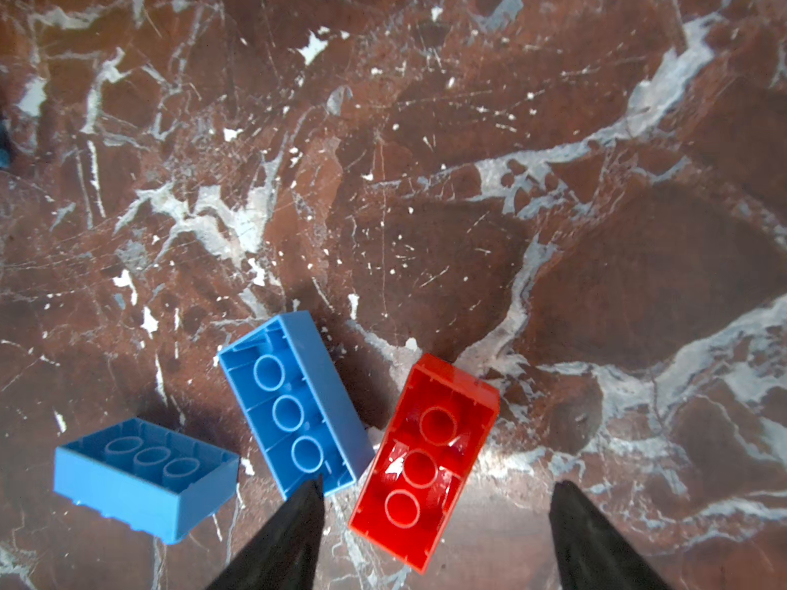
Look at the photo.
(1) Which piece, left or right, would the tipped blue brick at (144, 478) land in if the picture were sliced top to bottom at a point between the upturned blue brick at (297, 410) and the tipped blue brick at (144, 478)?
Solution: Left.
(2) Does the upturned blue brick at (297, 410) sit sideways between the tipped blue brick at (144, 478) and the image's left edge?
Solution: No.
